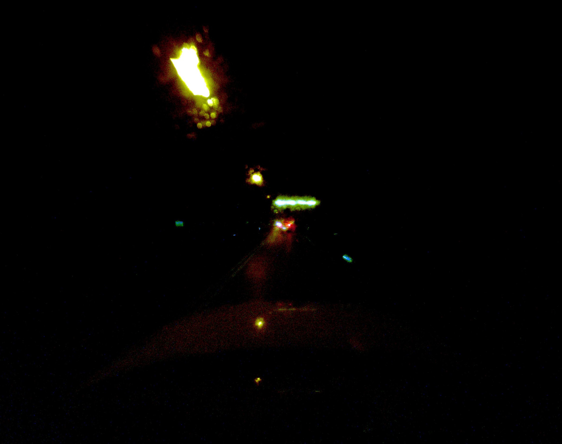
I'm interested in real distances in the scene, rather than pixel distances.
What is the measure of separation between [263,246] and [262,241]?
355 centimetres

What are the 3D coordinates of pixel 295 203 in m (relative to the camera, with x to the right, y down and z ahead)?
(1.94, -3.15, 38.09)

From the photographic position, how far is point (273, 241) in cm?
3804

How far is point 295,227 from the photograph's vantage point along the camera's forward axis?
38123 mm

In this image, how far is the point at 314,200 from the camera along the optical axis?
3801 cm

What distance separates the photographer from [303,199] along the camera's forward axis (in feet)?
125

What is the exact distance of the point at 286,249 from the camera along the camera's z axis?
124 ft

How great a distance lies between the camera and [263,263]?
8062 mm

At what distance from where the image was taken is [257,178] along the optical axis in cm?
1646

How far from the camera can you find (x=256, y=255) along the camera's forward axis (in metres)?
9.77

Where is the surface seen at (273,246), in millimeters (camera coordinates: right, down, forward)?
(-2036, 4519, 37965)

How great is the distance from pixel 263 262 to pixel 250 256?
1.51 meters

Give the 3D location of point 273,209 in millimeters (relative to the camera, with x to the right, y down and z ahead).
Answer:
(-2111, -1960, 38082)

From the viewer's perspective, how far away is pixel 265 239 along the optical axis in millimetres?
18522

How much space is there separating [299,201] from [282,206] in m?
3.23
